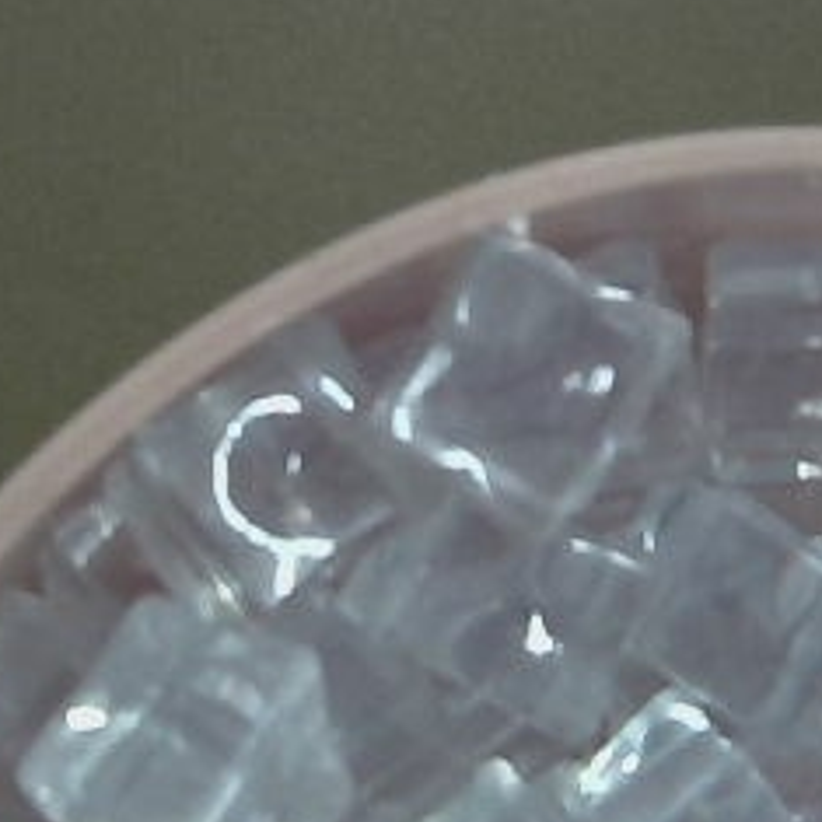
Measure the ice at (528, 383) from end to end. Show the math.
True size ≈ 2.9 cm
Edges: (465, 479), (597, 281)
Size in the image = √((597 − 465)² + (479 − 281)²) = 238 px
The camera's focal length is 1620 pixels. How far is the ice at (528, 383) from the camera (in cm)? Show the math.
Distance from the camera = focal length × true size ÷ size in the image = 1620 × 2.9 ÷ 238 = 19.7 cm
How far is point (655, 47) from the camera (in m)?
0.240
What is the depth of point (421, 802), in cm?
18.3
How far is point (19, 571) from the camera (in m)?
0.188
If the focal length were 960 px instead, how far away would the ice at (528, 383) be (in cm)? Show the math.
Distance from the camera = focal length × true size ÷ size in the image = 960 × 2.9 ÷ 238 = 11.7 cm
